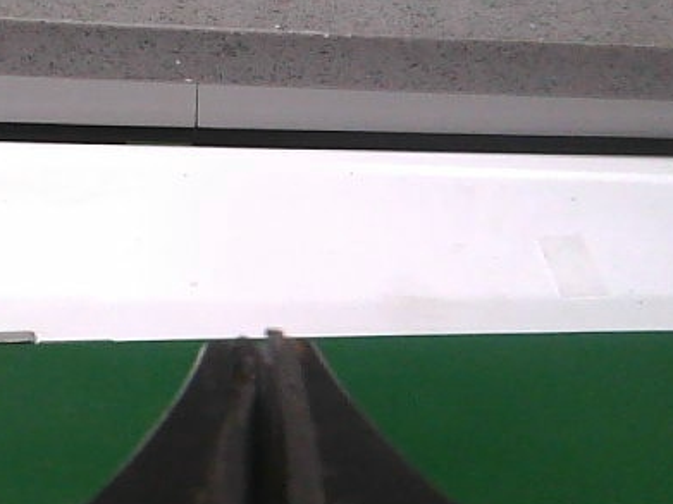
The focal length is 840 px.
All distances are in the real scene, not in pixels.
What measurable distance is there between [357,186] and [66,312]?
201 mm

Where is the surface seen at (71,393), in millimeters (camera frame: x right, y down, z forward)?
(-108, 58, 340)

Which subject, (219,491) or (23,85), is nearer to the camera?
(219,491)

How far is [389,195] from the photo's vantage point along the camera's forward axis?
1.776 feet

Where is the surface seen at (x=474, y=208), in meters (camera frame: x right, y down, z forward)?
(0.086, -0.028, 0.544)

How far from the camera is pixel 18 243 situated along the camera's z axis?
471 mm

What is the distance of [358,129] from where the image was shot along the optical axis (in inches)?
22.26

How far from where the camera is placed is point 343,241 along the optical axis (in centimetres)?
50.9

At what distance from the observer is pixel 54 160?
0.519 metres

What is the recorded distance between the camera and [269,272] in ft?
1.592

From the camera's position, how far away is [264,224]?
50.9 centimetres

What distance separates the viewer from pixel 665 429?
0.373 m

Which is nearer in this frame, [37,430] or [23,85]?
[37,430]

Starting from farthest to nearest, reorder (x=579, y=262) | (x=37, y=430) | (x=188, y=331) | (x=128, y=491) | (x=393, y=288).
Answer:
(x=579, y=262) > (x=393, y=288) > (x=188, y=331) > (x=37, y=430) > (x=128, y=491)

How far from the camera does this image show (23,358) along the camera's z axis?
34.7 centimetres

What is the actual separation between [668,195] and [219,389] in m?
0.530

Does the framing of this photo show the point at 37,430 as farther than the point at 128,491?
Yes

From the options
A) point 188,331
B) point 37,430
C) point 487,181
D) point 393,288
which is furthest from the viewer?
point 487,181

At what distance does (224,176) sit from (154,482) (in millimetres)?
460

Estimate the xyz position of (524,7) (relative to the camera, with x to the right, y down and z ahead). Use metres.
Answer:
(0.115, -0.151, 0.529)

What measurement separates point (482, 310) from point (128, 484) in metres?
0.421

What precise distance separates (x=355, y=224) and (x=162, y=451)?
17.15 inches

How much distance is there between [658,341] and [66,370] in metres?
0.263
